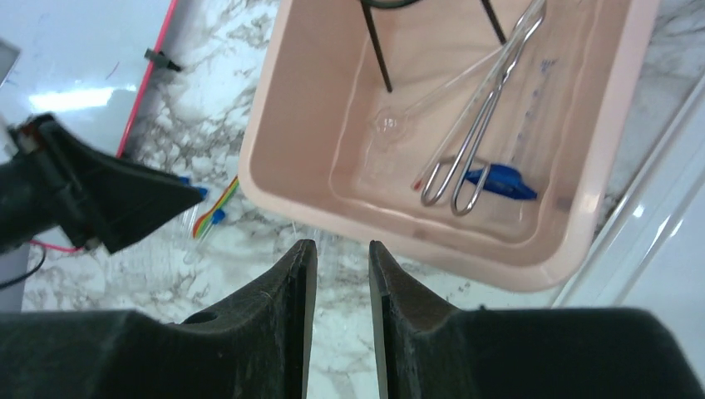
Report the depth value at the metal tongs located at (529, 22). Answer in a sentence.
In this image, the depth of the metal tongs located at (529, 22) is roughly 12.0 inches.
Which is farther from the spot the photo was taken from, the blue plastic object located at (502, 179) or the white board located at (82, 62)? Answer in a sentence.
Between the blue plastic object located at (502, 179) and the white board located at (82, 62), the one lying at greater depth is the white board.
